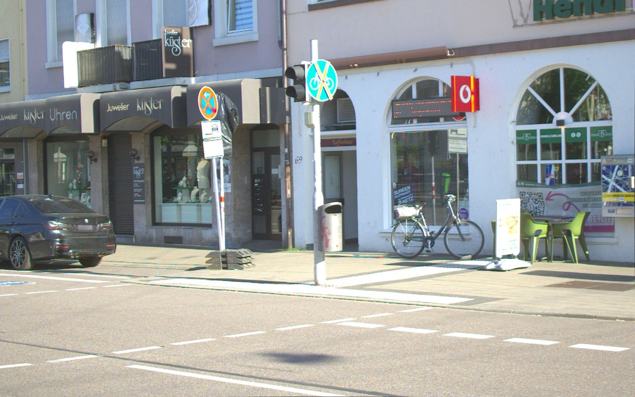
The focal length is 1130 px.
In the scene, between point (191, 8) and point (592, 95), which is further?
point (191, 8)

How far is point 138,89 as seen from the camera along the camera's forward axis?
2616 centimetres

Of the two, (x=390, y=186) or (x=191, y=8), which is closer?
(x=390, y=186)

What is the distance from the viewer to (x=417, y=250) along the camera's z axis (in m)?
20.8

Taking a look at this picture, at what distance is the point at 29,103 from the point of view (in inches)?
1151

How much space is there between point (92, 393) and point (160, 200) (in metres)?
20.0

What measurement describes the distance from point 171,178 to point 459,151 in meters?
7.48

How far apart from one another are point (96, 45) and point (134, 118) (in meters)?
2.67

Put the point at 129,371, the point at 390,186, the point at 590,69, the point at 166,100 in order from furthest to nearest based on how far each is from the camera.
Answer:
1. the point at 166,100
2. the point at 390,186
3. the point at 590,69
4. the point at 129,371

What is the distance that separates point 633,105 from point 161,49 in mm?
11920

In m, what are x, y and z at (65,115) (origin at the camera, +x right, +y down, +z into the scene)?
(-6.10, -1.92, 27.68)

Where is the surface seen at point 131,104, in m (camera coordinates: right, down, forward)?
(-4.29, -2.09, 26.42)

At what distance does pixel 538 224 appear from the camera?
62.8 feet

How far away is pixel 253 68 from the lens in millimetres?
25137

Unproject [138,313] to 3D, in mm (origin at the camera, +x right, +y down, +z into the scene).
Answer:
(-2057, 1370, 13138)

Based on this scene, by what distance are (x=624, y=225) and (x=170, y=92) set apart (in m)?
10.9

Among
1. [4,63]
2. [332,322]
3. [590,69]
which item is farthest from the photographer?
[4,63]

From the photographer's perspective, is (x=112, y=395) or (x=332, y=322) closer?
(x=112, y=395)

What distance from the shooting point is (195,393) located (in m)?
7.97

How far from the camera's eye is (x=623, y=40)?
18999 millimetres

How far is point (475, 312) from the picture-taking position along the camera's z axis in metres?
12.8

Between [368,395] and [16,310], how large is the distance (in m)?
6.77

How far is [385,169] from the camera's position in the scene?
22.8 metres
